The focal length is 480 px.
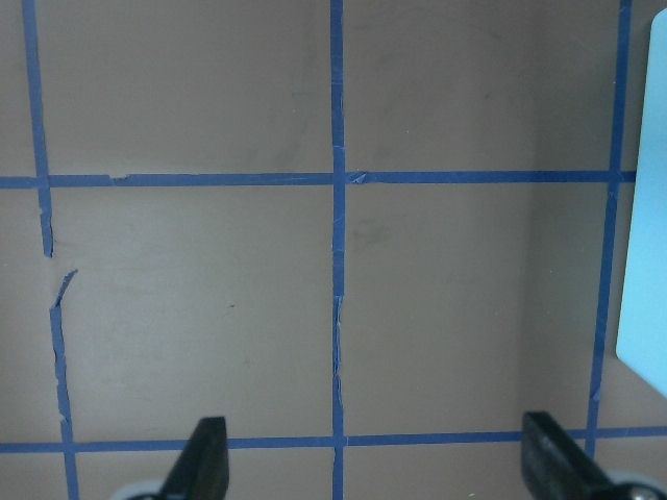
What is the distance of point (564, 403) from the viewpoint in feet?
1.48

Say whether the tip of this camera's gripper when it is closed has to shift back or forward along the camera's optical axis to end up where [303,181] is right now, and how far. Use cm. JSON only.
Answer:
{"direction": "forward", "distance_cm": 24.8}

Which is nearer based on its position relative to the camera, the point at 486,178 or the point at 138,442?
the point at 486,178

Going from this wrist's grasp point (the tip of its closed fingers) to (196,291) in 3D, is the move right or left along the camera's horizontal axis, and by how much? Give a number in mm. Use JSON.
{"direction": "left", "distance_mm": 133}

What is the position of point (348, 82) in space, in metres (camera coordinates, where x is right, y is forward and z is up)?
(0.011, 0.395, 0.136)

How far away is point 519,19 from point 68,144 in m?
0.38

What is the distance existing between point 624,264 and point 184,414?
1.368ft

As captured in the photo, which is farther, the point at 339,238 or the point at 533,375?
the point at 533,375

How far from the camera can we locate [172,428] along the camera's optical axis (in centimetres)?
44.3

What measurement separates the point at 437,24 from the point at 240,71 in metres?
0.16

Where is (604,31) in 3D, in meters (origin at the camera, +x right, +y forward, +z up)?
(0.221, 0.395, 0.179)

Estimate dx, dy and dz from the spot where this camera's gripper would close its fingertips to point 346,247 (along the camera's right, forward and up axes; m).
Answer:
(-0.002, 0.259, 0.060)

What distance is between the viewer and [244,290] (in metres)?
0.42

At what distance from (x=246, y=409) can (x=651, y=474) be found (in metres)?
0.40

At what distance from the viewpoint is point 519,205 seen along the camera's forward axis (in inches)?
16.45

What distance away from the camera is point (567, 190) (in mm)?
417

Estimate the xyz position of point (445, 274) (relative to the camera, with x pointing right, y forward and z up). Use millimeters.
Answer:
(97, 426, -21)

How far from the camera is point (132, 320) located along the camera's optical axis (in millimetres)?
424

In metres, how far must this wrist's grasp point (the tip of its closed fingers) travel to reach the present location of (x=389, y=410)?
0.30

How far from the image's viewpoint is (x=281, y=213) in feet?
1.35

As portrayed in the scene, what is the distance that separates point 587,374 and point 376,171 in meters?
0.27

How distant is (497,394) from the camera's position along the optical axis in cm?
44.7

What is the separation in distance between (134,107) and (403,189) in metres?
0.23

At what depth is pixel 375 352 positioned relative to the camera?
436mm

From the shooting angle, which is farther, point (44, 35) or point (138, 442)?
point (138, 442)
